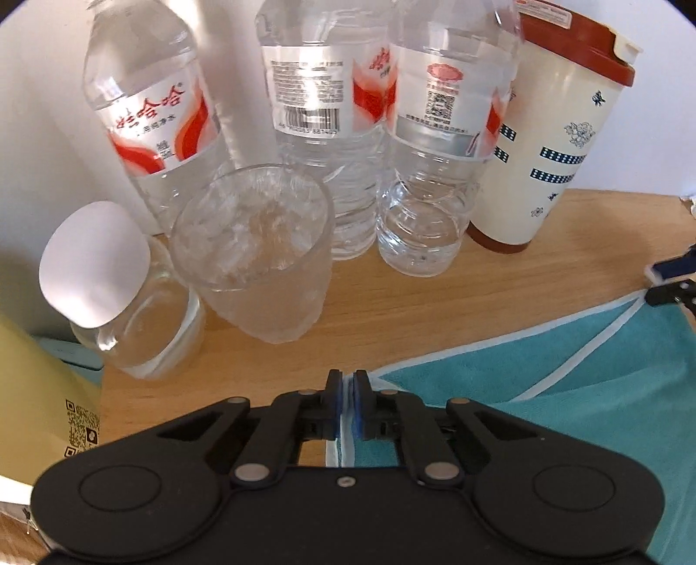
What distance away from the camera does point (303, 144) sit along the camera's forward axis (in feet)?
0.516

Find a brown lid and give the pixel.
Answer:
(576, 45)

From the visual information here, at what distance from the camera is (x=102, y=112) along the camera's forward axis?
11.0 cm

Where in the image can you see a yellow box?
(39, 404)

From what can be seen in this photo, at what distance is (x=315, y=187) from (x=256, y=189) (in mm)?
33

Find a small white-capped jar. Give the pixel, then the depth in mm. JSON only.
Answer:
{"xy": [122, 296], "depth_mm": 143}

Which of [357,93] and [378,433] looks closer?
[378,433]

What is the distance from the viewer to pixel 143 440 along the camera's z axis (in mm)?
60

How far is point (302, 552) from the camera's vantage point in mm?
37

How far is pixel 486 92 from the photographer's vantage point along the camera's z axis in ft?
0.361

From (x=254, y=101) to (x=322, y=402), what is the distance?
7.18 inches

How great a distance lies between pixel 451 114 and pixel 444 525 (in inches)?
5.74

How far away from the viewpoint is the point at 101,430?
17.2cm

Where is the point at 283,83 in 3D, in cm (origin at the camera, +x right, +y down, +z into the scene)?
(-3.1, -9.8, 13.0)

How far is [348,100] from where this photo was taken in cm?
13.4

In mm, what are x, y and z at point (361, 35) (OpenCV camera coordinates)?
(6, -111, 110)

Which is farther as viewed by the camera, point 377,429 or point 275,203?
point 275,203

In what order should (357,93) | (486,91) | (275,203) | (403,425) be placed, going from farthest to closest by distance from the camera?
(275,203), (357,93), (486,91), (403,425)

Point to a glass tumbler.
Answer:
(257,257)

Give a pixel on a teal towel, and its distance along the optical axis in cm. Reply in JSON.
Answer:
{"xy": [544, 391], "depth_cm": 18.0}

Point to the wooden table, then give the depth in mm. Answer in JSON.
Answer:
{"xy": [392, 313], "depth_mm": 224}

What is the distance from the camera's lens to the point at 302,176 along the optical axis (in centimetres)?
16.5

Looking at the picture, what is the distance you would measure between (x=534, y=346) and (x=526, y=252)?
0.093 metres
